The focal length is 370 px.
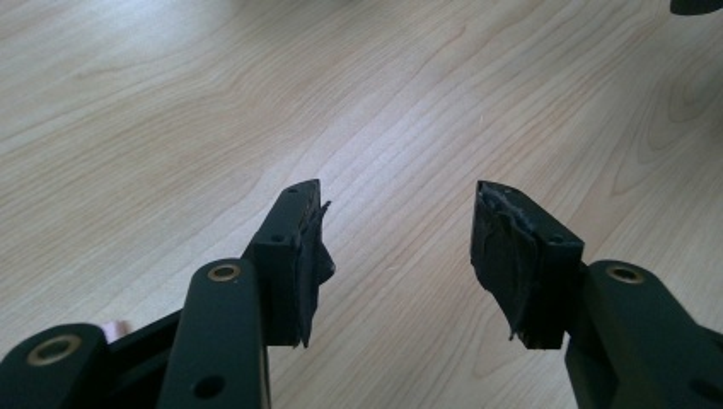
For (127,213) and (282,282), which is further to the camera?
(127,213)

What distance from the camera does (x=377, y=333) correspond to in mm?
156

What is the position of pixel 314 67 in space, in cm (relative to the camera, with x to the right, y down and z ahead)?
(-2.5, -7.4, 19.8)

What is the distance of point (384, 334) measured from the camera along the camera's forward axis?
0.156 m

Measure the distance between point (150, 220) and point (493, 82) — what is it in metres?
0.193

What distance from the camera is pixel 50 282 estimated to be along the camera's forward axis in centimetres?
14.3

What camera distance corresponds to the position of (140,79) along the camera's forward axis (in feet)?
0.589

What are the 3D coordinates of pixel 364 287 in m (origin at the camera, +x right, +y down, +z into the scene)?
(0.001, 0.036, 0.162)

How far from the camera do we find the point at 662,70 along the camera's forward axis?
0.243 meters

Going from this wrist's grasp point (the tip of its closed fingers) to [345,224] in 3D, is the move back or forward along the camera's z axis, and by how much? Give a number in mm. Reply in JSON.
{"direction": "forward", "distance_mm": 59}

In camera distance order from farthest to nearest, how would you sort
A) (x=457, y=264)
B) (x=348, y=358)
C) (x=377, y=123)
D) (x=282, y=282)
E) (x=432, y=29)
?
1. (x=432, y=29)
2. (x=377, y=123)
3. (x=457, y=264)
4. (x=348, y=358)
5. (x=282, y=282)

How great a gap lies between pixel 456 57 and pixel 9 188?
0.227 metres

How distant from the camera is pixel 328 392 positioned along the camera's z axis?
0.476 ft

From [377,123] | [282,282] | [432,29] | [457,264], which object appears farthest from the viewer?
[432,29]

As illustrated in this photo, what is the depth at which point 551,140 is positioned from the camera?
0.679 feet

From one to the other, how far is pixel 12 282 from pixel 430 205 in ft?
0.573

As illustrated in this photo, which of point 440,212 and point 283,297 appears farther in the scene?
point 440,212

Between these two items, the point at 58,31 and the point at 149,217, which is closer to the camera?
the point at 149,217

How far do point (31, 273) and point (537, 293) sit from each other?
17.8 centimetres

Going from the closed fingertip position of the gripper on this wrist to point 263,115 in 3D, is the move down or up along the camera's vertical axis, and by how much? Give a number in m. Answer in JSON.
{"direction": "up", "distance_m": 0.047}

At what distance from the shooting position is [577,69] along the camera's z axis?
0.231 m

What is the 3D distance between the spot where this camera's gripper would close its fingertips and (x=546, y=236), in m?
0.047

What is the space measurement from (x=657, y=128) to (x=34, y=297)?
0.327m

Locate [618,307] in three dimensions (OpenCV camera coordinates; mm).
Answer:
(43, 17, 61)

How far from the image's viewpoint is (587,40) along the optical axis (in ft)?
0.794

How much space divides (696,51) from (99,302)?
15.00 inches

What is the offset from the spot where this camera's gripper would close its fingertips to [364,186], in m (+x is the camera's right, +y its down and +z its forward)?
(-0.009, -0.011, 0.067)
